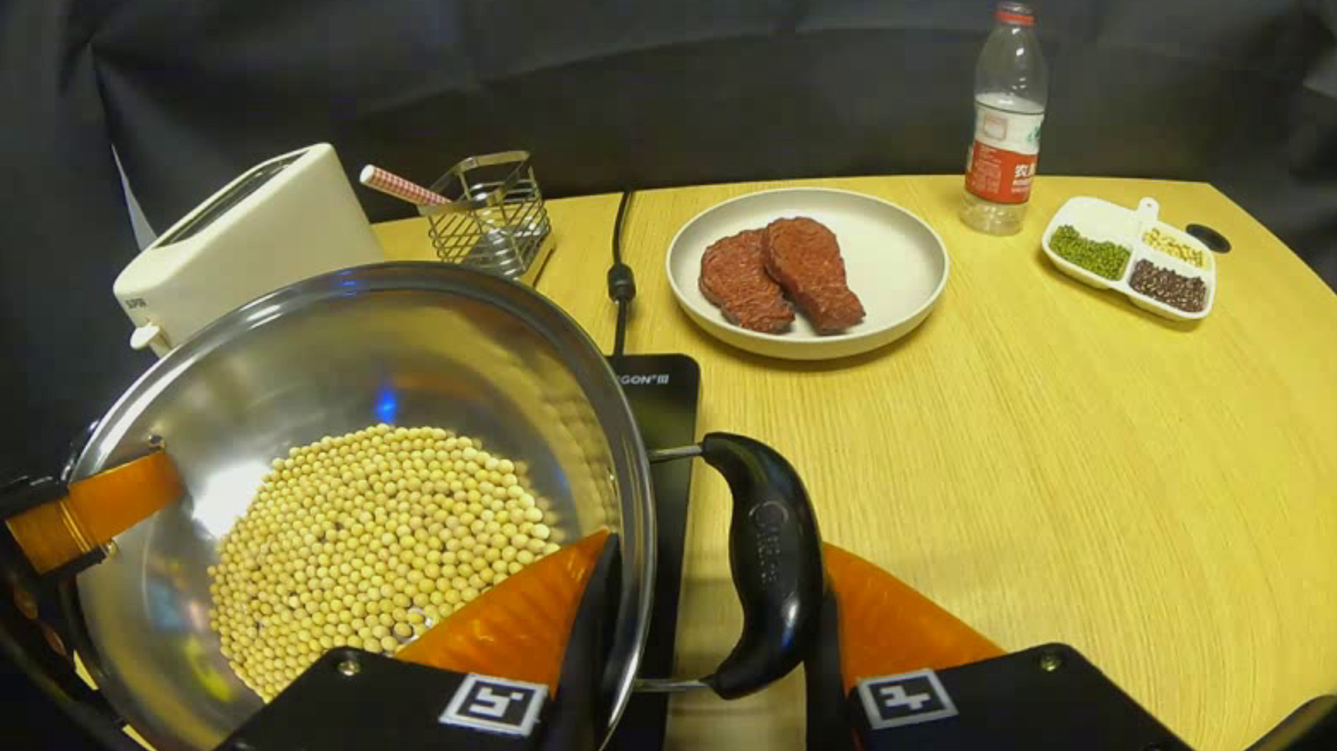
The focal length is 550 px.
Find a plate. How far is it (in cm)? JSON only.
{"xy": [887, 240], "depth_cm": 41.6}
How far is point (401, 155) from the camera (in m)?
0.535
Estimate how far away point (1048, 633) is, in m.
0.166
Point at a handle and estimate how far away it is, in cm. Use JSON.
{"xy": [773, 515], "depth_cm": 11.3}
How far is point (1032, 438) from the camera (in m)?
0.256
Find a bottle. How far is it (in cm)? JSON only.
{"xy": [1008, 66], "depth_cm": 33.3}
